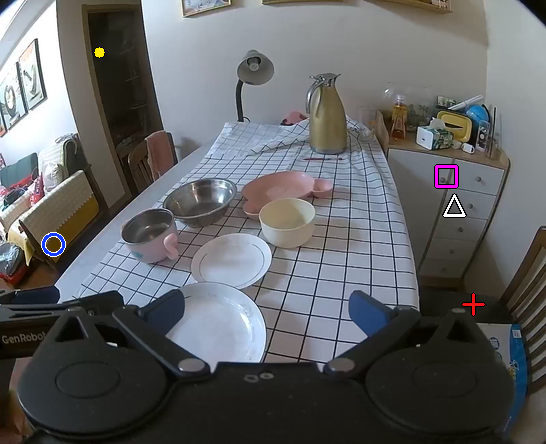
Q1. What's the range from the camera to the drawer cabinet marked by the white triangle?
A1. 92.6cm.

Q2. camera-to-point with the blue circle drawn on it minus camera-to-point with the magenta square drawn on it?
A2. 62.4cm.

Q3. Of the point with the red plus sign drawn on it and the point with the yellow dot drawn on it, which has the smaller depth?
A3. The point with the red plus sign drawn on it.

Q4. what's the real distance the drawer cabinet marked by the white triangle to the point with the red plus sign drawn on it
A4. 49.2cm.

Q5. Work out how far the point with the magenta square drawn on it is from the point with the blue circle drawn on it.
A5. 256.7cm.

